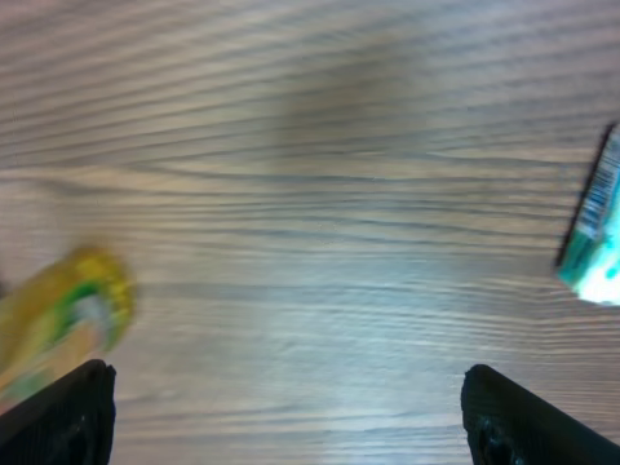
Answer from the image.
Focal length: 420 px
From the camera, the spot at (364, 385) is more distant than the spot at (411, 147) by 6.3 centimetres.
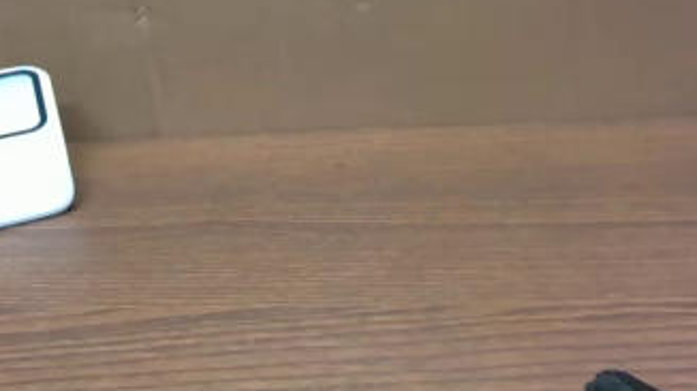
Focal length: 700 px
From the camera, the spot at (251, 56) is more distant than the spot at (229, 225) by 10.6 centimetres.
